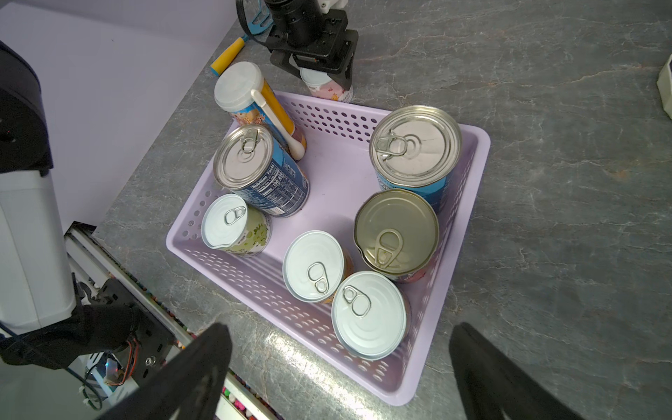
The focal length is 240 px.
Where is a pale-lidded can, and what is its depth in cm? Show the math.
Pixel: (416, 137)
Edges: (370, 140), (454, 165)
Apparent span = √((454 − 370)² + (165 − 140)²) = 88 px
Actual span ≈ 8.1 cm
Depth = focal length × actual span ÷ apparent span = 240 × 8.1 ÷ 88 = 22.1 cm
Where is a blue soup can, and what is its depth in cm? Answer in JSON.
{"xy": [255, 168], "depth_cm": 27.4}
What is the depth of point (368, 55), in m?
0.437
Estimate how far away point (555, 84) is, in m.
0.321
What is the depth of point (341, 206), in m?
0.348
